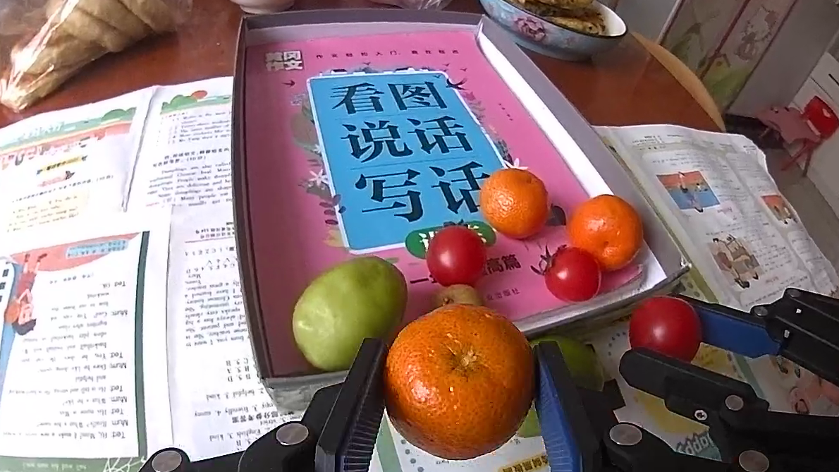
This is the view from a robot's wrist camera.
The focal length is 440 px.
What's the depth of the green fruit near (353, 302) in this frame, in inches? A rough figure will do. Roughly 6 inches
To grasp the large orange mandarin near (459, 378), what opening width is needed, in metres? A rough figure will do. Roughly 0.04 metres
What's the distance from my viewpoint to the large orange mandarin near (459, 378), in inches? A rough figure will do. Roughly 4 inches
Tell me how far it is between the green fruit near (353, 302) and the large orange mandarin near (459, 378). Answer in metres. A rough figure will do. Roughly 0.07 metres
